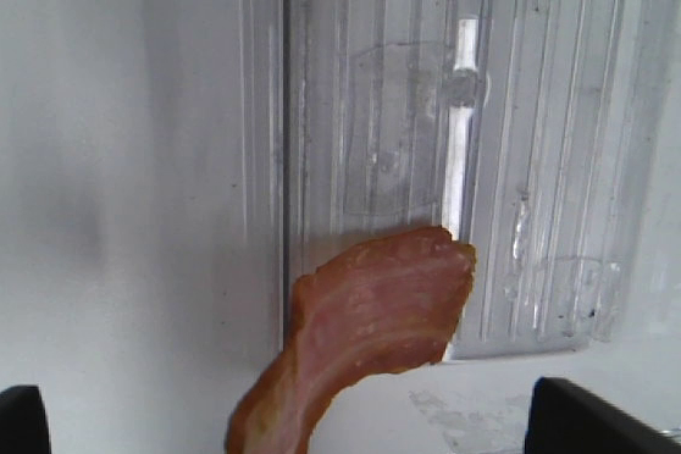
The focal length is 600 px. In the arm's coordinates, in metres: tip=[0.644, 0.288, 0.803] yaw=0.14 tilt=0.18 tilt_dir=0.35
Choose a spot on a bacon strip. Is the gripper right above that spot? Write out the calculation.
Bacon strip: pixel (378, 310)
Where the gripper would land: (284, 415)
Gap right in the image: about 0.043 m
Gap up in the image: about -0.006 m, ignoring height (the point only appears above the landing spot because of the viewpoint)
Image right, in the arm's axes = (cos(yaw), sin(yaw)) = (cos(0.14), sin(0.14)) = (0.990, 0.140)
Image up, in the arm's axes = (-sin(yaw), cos(yaw)) = (-0.140, 0.990)
Move = gap right * image right + gap up * image up = 0.043 * (0.990, 0.140) + (-0.006) * (-0.140, 0.990) = (0.043, 0.000) m
Goal = tip + move = (0.644, 0.288) + (0.043, 0.000) = (0.687, 0.288) m
Length of the move = sqrt(0.043^2 + 0.000^2) = 0.043 m
Lined up (within 0.02 m)? 0.043 >= 0.02, so no
